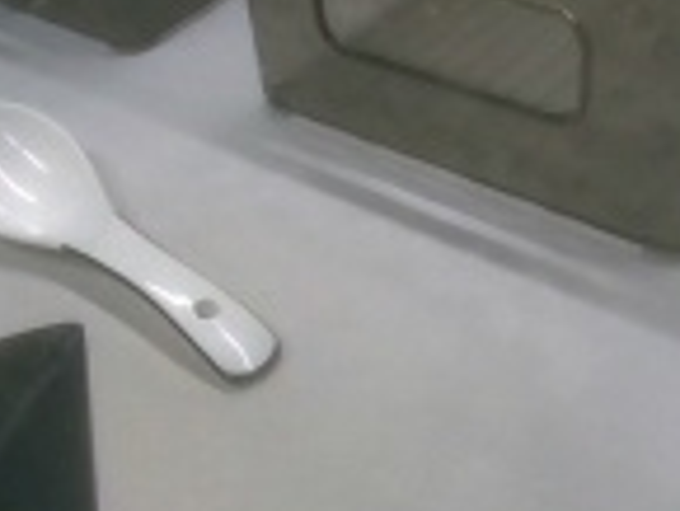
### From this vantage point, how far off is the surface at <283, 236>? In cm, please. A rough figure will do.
29 centimeters

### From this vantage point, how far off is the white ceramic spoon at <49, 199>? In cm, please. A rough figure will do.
30 centimeters

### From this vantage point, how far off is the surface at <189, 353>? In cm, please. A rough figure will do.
26 centimeters

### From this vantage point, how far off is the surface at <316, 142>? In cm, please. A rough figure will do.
32 centimeters

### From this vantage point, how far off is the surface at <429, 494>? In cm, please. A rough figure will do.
22 centimeters

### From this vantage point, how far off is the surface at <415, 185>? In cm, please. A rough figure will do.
30 centimeters

